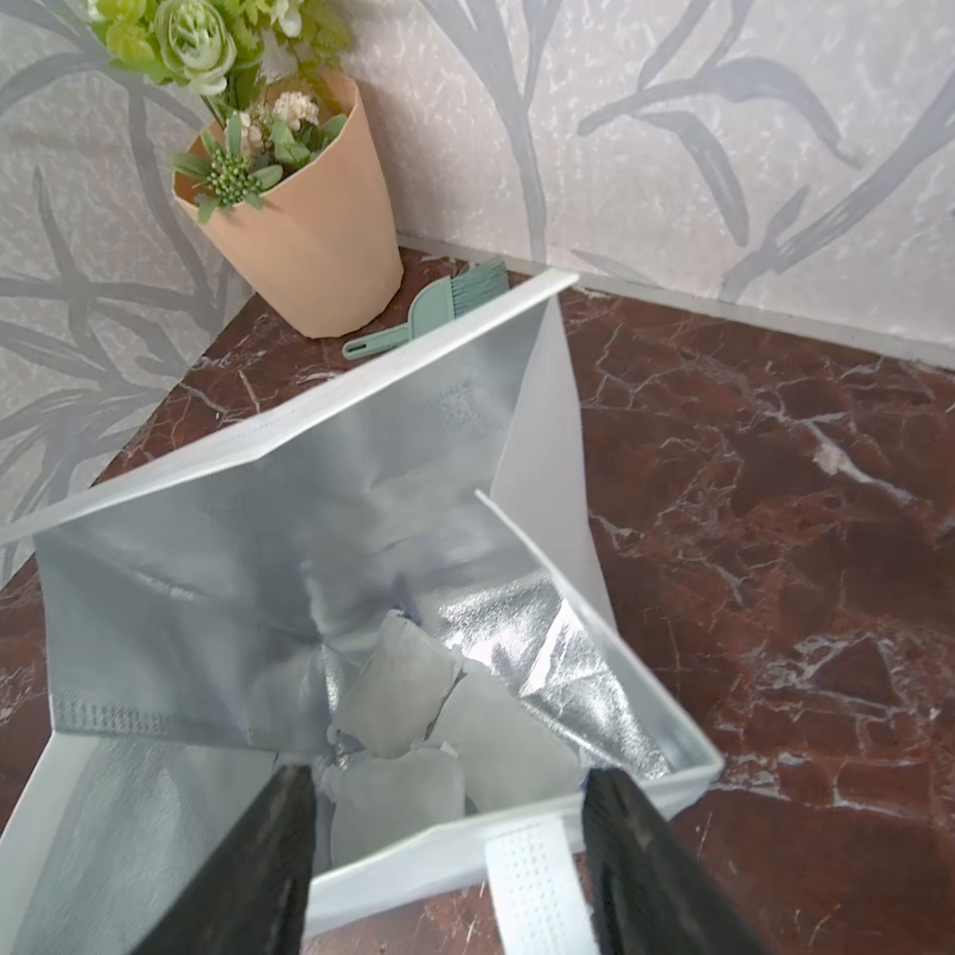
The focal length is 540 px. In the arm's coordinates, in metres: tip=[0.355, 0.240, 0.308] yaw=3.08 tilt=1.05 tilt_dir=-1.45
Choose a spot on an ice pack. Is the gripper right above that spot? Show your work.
Ice pack: at (403, 695)
Spot straight below the gripper: (511, 805)
Gap right in the image ≈ -0.120 m
Gap up in the image ≈ 0.076 m
Image right, in the arm's axes = (cos(yaw), sin(yaw)) = (cos(3.08), sin(3.08)) = (-0.998, 0.062)
Image up, in the arm's axes = (-sin(yaw), cos(yaw)) = (-0.062, -0.998)
Move = gap right * image right + gap up * image up = -0.120 * (-0.998, 0.062) + 0.076 * (-0.062, -0.998) = (0.115, -0.083) m
New position = tip + move = (0.355, 0.240) + (0.115, -0.083) = (0.470, 0.157) m
Distance to move = sqrt(0.115^2 + (-0.083)^2) = 0.142 m
Lined up (within 0.02 m)? 0.142 >= 0.02, so no
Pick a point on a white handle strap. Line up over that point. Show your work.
White handle strap: at (535, 884)
Spot straight below the gripper: (511, 805)
Gap right in the image ≈ 0.006 m
Gap up in the image ≈ -0.016 m
Image right, in the arm's axes = (cos(yaw), sin(yaw)) = (cos(3.08), sin(3.08)) = (-0.998, 0.062)
Image up, in the arm's axes = (-sin(yaw), cos(yaw)) = (-0.062, -0.998)
Move = gap right * image right + gap up * image up = 0.006 * (-0.998, 0.062) + (-0.016) * (-0.062, -0.998) = (-0.005, 0.016) m
New position = tip + move = (0.355, 0.240) + (-0.005, 0.016) = (0.350, 0.256) m
Distance to move = sqrt((-0.005)^2 + 0.016^2) = 0.017 m
Lined up to begin with (within 0.02 m)? 0.017 < 0.02, so yes
